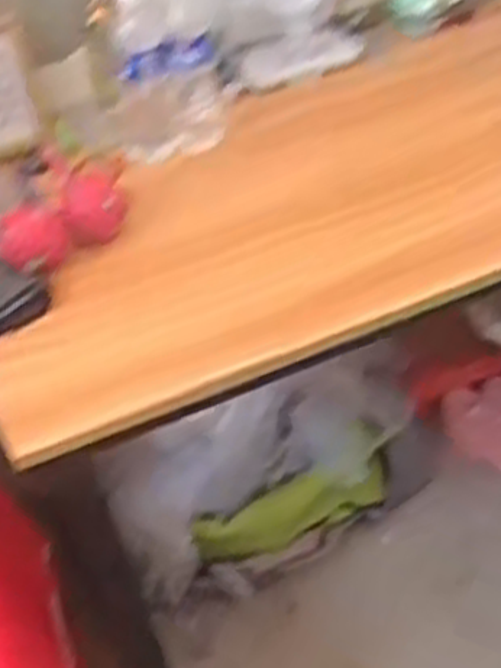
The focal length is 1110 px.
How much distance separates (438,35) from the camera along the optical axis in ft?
5.783

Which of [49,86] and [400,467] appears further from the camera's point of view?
[400,467]

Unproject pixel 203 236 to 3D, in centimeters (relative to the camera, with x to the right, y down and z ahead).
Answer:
(-6.7, -13.7, 157.9)

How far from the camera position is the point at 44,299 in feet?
4.177

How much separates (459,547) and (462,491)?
156 mm

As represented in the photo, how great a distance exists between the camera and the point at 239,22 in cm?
162.8

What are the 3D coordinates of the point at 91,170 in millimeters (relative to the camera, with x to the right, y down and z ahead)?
(-200, -205, 1402)

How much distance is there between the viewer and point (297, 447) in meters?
1.885

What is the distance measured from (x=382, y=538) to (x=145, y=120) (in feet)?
2.718

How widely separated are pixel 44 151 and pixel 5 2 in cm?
19.2

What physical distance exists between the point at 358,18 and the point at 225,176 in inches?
12.44

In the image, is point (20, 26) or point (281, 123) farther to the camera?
point (281, 123)

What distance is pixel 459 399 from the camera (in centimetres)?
212.3

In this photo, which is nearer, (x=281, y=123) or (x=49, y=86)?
(x=49, y=86)

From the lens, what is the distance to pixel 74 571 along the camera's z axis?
1.545 meters

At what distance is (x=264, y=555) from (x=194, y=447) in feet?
0.754

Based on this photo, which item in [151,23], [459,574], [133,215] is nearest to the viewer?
[151,23]

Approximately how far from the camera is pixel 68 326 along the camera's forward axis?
1260 mm

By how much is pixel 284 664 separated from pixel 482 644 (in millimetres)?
332

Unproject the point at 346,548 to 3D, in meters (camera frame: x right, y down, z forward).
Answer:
(0.162, 0.361, 1.848)

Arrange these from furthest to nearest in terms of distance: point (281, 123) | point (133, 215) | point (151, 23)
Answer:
1. point (281, 123)
2. point (133, 215)
3. point (151, 23)

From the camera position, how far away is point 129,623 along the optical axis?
156.9 centimetres

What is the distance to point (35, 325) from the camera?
48.31 inches
